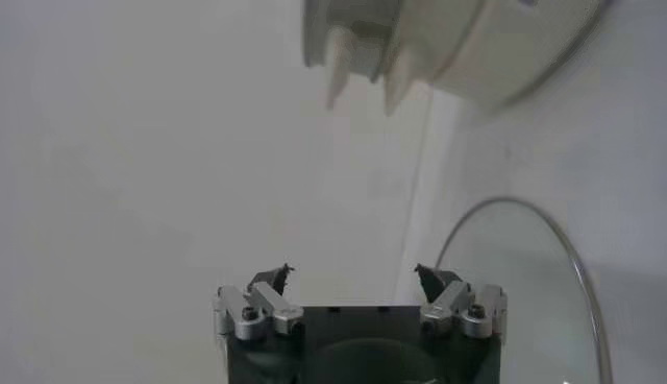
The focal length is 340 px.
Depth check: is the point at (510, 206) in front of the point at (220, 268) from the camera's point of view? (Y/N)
Y

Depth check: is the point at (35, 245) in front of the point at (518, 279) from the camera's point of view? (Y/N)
N

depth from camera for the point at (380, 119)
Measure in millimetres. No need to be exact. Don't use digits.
six hundred thirty-seven millimetres

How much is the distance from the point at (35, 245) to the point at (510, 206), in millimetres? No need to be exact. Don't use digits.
seven hundred twenty-four millimetres

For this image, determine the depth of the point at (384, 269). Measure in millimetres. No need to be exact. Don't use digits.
six hundred fifty-one millimetres

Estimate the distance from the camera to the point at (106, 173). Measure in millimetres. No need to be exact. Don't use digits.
five hundred eighty-seven millimetres

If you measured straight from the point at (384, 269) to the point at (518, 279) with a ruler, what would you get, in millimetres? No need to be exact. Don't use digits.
three hundred seventy-two millimetres

